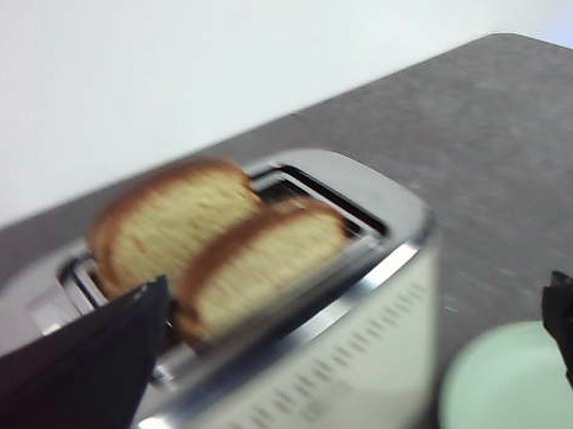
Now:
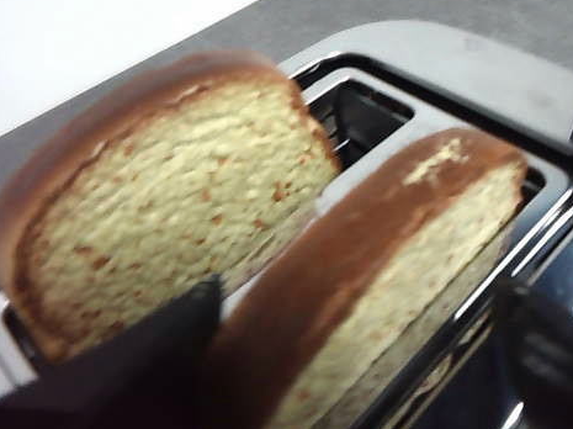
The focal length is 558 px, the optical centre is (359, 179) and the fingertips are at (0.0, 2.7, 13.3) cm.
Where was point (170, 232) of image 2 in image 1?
[174, 239]
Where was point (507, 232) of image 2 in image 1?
[339, 255]
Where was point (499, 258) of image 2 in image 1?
[333, 266]
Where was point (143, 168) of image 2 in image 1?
[167, 204]
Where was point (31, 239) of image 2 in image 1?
[114, 228]
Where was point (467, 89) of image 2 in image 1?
[340, 187]
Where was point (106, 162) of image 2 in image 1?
[151, 198]
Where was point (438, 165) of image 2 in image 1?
[292, 207]
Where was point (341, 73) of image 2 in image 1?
[280, 175]
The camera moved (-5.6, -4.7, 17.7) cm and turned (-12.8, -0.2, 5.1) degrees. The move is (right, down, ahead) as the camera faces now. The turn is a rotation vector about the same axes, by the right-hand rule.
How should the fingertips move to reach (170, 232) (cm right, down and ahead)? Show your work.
In image 1: (174, 239)
Lens distortion: small
With the camera's turn undone = (174, 239) rotated by (12.8, 0.2, -5.1) degrees = (177, 130)
Disparity in y = 130 - 232 = -102 px
Pixels from centre = 130 - 179 = -49 px
Depth = (focal length · move down - pixels from centre · move ahead) / disparity = (558 · (-4.7) - (-49) · 17.7) / (-102) = (-2622.6 - (-867.3)) / (-102) = -1755.3 / (-102) = 17.2 cm
Right of the camera = (x - centre x) · depth / focal length = (170 - 359) · 17.2 / 558 = -5.8 cm
Down from the camera = (y - centre y) · depth / focal length = (232 - 179) · 17.2 / 558 = 1.6 cm
Offset = (right, down, depth) - fingertips = (-5.8, 1.6, 17.2) - (0.0, 2.7, 13.3) = (-5.8, -1.1, 3.9) cm
Would closing now pinch that exact spot? no
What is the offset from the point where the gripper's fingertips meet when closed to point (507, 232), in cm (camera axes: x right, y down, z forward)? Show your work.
In image 1: (339, 255)
Lens distortion: small
With the camera's turn undone = (339, 255) rotated by (12.8, 0.2, -5.1) degrees = (342, 131)
Disparity in x = 342 - 507 = -165 px
Pixels from centre = 342 - 359 = -17 px
Depth = (focal length · move right - pixels from centre · move ahead) / disparity = (558 · (-5.6) - (-17) · 17.7) / (-165) = (-3124.8 - (-300.9)) / (-165) = -2823.9 / (-165) = 17.1 cm
Right of the camera = (x - centre x) · depth / focal length = (507 - 359) · 17.1 / 558 = 4.5 cm
Down from the camera = (y - centre y) · depth / focal length = (232 - 179) · 17.1 / 558 = 1.6 cm
Offset = (right, down, depth) - fingertips = (4.5, 1.6, 17.1) - (0.0, 2.7, 13.3) = (4.5, -1.1, 3.8) cm
Would closing now pinch that exact spot? no
